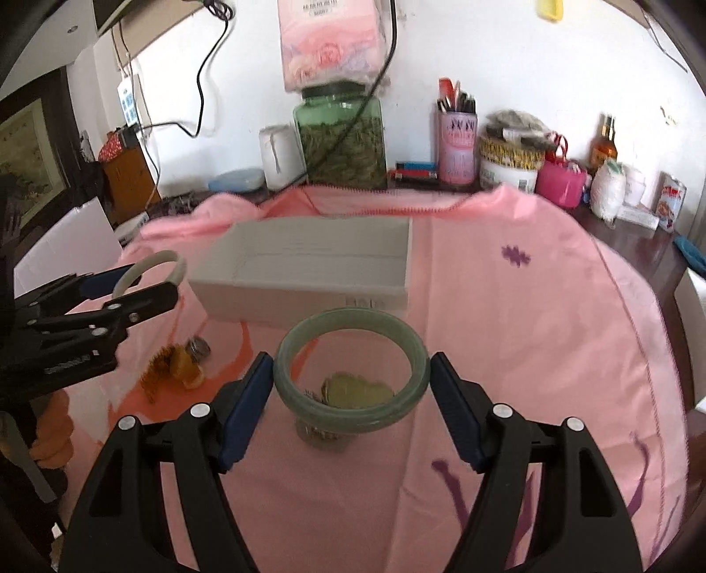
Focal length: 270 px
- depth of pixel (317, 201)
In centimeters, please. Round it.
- Looks like 35 cm.
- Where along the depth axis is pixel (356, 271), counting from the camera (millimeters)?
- 253 mm from the camera.
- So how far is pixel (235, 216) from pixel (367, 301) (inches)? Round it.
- About 10 in apart.
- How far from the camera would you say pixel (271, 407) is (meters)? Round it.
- The depth is 0.17 m.
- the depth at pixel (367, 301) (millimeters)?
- 178 mm, roughly.
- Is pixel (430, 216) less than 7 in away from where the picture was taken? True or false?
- False.
